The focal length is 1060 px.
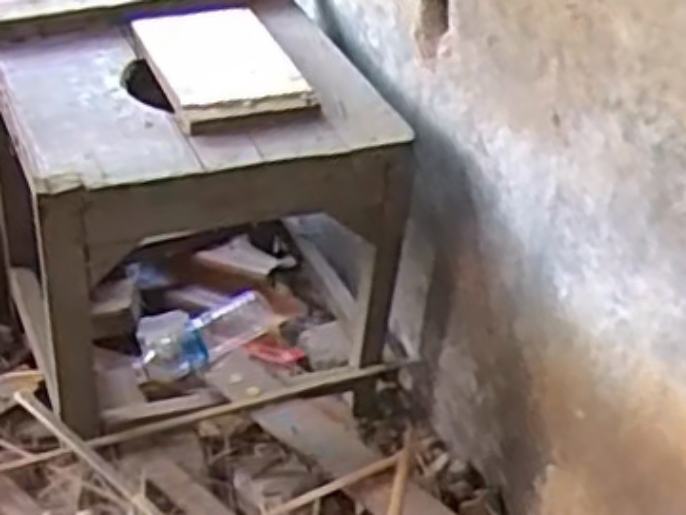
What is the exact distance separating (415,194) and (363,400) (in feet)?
1.15

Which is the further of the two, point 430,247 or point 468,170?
point 430,247

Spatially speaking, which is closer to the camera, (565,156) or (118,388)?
(565,156)

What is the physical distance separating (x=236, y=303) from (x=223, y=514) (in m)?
0.39

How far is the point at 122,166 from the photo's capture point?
1.12 m

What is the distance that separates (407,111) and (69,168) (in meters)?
0.41

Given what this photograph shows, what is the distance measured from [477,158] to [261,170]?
0.782 feet

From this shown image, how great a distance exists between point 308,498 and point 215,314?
0.36m

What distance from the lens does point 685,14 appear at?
33.98 inches

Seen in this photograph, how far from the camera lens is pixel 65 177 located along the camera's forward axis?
1.07m

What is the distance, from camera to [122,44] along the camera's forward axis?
130.7 centimetres

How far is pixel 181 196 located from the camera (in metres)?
1.10

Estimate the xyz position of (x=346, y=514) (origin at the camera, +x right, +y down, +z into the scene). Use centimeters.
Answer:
(0.5, 30.8, 126.7)

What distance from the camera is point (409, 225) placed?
131.1 cm

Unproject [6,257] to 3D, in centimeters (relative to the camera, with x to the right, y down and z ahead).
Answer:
(-47.6, 0.0, 148.4)

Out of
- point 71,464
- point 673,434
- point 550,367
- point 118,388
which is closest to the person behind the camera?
point 673,434

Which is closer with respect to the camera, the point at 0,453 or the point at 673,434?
the point at 673,434

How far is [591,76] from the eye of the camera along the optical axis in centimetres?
97.1

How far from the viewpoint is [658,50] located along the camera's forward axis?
899 mm

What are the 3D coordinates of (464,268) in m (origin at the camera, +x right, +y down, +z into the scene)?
(0.142, 0.014, 1.264)

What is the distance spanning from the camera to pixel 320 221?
5.221 feet

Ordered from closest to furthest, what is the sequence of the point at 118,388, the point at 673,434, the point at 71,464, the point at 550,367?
the point at 673,434 < the point at 550,367 < the point at 71,464 < the point at 118,388

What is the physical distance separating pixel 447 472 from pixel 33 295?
0.64 metres
